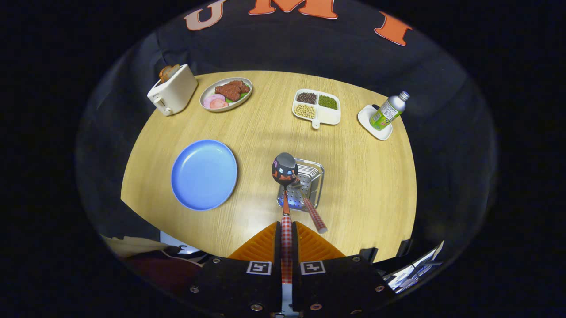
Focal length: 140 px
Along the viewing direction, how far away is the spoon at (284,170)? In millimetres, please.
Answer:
195 millimetres
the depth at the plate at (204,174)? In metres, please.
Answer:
0.342 metres
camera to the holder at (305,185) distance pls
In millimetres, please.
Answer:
335 millimetres
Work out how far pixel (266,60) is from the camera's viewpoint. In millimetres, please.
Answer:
521 millimetres
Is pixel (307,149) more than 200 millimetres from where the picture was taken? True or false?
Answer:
True
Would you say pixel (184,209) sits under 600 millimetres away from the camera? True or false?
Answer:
True
